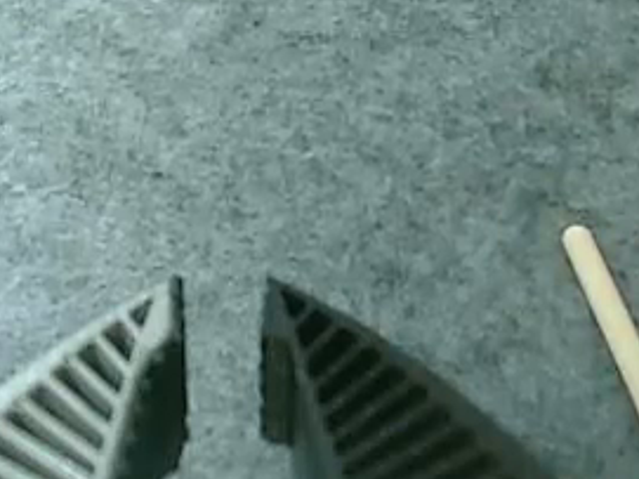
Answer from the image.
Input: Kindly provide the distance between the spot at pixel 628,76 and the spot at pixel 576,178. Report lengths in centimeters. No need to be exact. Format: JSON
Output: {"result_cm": 3}
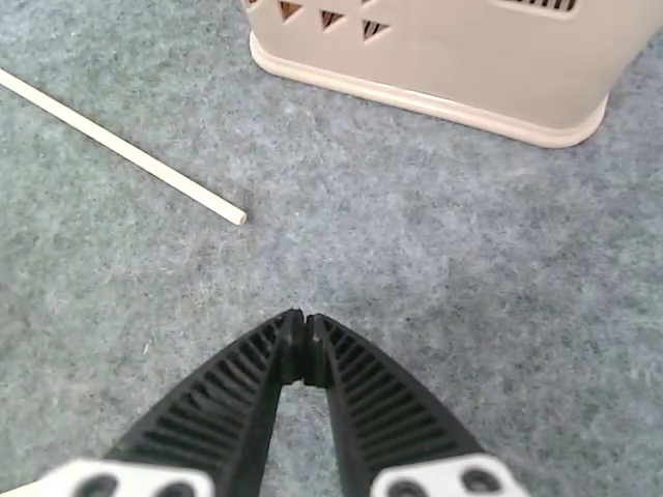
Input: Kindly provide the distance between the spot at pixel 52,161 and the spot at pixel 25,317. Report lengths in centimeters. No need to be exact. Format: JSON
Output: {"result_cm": 7}
